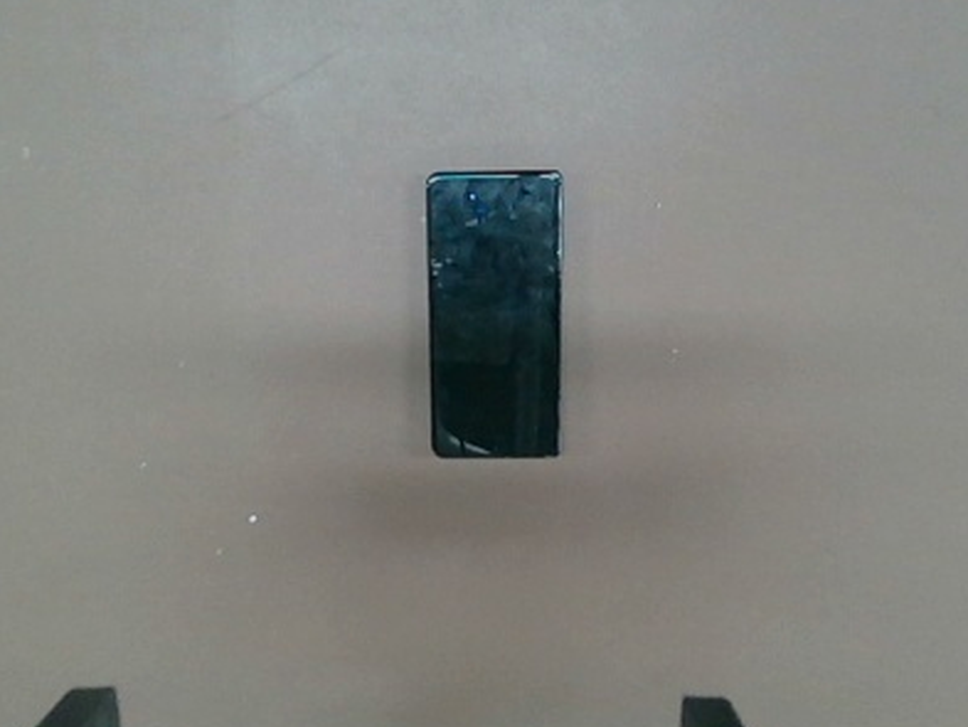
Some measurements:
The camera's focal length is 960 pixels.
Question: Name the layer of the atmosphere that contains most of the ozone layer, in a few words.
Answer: The stratosphere

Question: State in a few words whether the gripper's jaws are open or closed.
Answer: Open, wide apart

Question: Report the horizontal and vertical correction that brings the gripper in line with the phone at (491,316). (Unit: centimeters)
Answer: right: 2.5 cm, up: 4.8 cm

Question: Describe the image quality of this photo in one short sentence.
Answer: The photo is slightly soft and grainy, with dull lighting.

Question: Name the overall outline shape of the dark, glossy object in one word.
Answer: Rectangular

Question: How far does the arm still need to advance before the fingertips are even with the phone at (491,316)? (Unit: centimeters)
Answer: 36.0 cm

